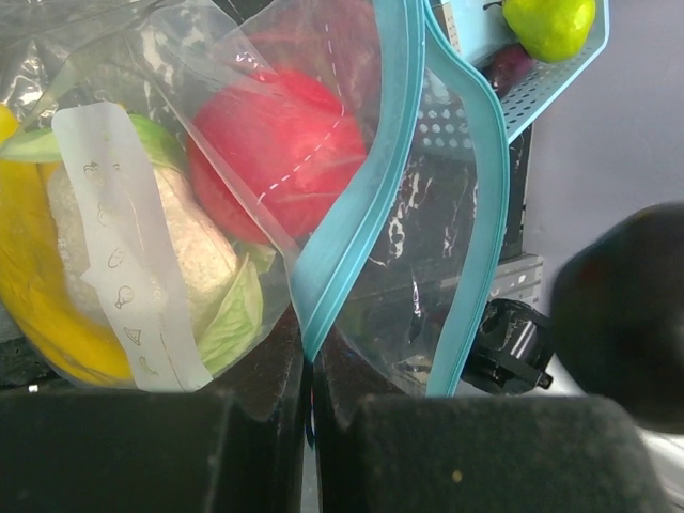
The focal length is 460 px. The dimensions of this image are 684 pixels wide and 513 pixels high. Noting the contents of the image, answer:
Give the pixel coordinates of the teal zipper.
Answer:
(383, 182)

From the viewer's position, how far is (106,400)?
0.106 feet

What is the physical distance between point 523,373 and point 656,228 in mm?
323

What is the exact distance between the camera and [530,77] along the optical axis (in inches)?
20.83

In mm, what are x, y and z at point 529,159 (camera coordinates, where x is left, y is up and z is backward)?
(-284, 147, -718)

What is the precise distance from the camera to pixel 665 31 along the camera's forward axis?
57.7 cm

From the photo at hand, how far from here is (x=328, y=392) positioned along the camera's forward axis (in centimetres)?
8.0

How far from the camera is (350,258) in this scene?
120mm

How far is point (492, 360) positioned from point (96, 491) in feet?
1.431

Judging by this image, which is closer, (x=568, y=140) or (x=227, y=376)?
(x=227, y=376)

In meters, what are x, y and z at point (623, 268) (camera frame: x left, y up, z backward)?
(-0.073, -0.003, -0.124)

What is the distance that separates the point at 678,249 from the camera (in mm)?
119

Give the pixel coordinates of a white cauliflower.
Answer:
(190,251)

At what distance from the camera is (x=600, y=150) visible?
0.648 metres

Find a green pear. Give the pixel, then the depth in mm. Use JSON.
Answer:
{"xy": [548, 24], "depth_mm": 490}

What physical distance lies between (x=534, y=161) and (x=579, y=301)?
2.115 feet

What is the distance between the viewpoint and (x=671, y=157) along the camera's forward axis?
23.23 inches

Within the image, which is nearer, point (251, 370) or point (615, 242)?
point (251, 370)

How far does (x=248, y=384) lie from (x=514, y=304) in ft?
1.349

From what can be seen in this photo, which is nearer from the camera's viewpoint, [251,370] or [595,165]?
[251,370]
